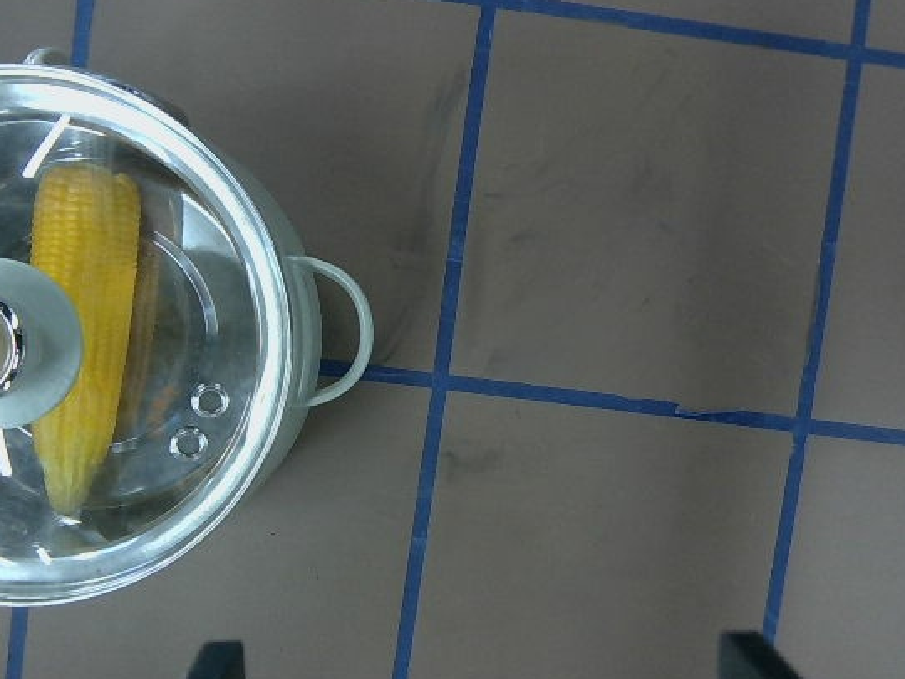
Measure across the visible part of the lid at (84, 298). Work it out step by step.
Actual size ~ 22.9 cm
Endpoints: (84, 74), (84, 596)
Apparent size = 596 - 74 = 522 px
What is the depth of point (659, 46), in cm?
48.0
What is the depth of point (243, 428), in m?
0.358
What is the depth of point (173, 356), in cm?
39.0
